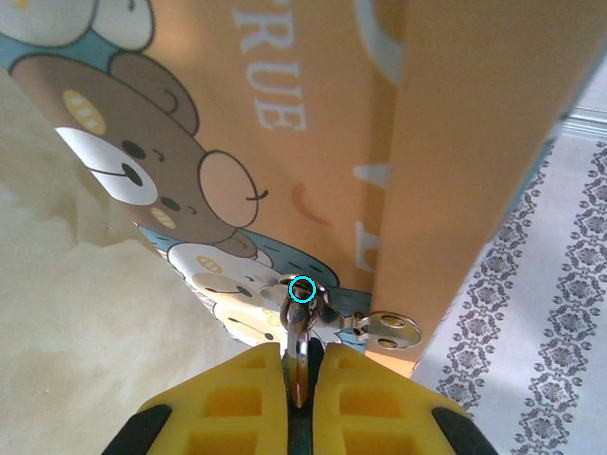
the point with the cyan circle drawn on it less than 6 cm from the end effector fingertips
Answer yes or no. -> Yes
